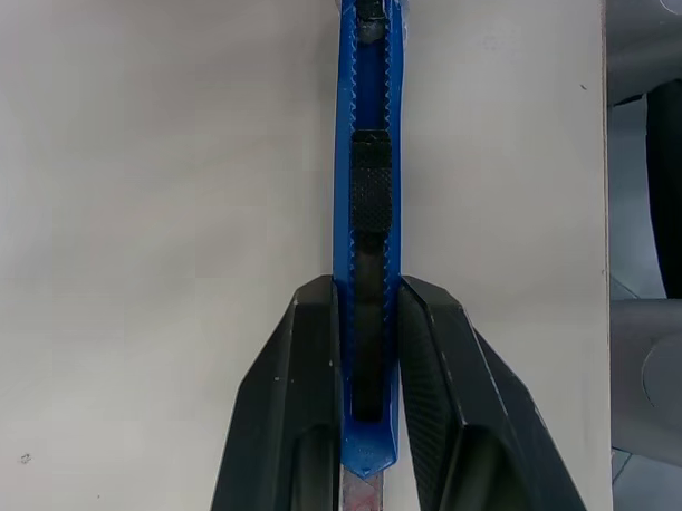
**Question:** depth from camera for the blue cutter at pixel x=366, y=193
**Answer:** The camera is 92 millimetres from the blue cutter at pixel x=366, y=193.

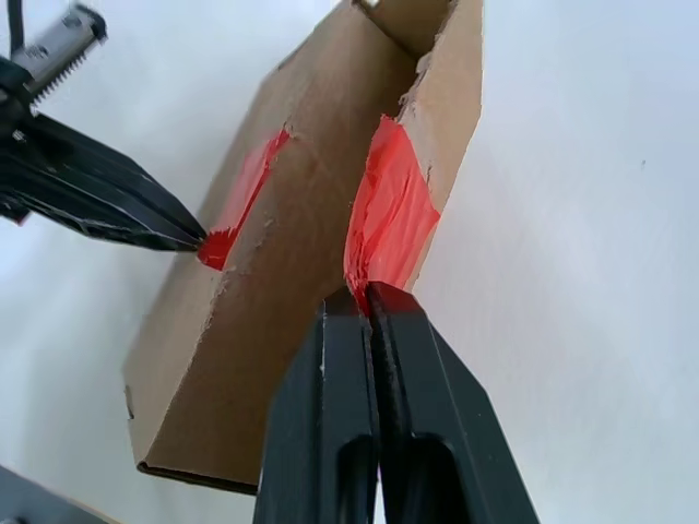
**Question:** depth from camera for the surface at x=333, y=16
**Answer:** The camera is 136 millimetres from the surface at x=333, y=16.

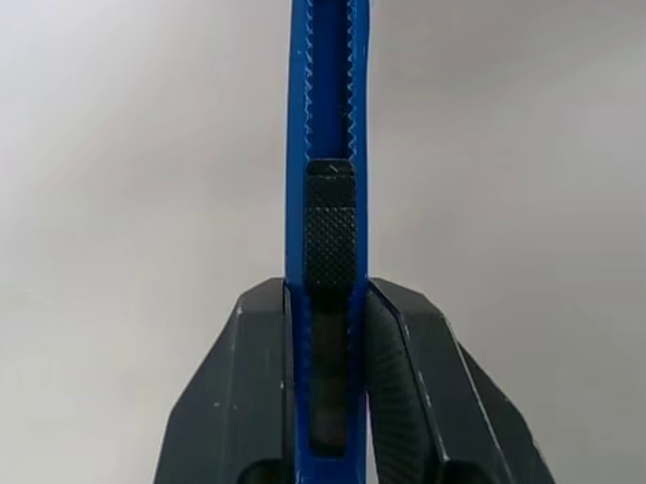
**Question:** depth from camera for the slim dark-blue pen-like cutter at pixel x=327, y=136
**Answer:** The camera is 97 millimetres from the slim dark-blue pen-like cutter at pixel x=327, y=136.

